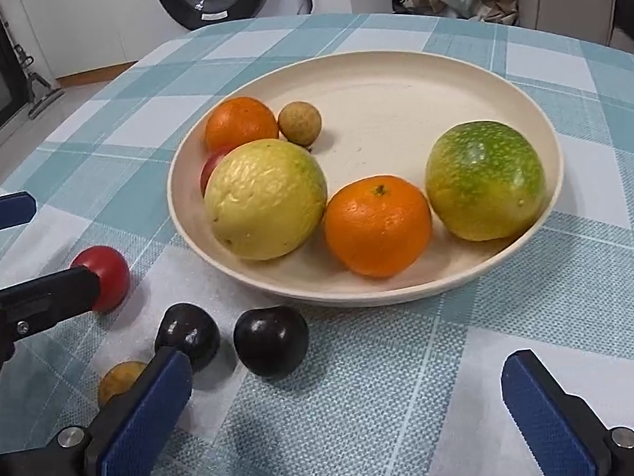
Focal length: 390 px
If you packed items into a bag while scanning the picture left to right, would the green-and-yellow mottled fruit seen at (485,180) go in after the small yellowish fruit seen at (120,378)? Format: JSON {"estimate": "yes"}
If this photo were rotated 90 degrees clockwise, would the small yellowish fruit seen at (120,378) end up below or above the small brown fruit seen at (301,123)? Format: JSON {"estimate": "above"}
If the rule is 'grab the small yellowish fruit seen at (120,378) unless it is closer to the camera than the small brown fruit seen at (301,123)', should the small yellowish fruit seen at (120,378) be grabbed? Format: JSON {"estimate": "no"}
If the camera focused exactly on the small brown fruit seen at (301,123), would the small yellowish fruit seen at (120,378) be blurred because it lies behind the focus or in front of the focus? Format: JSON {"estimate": "in front of the focus"}
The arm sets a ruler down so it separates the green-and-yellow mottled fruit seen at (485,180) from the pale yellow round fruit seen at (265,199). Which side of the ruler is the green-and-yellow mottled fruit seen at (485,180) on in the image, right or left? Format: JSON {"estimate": "right"}
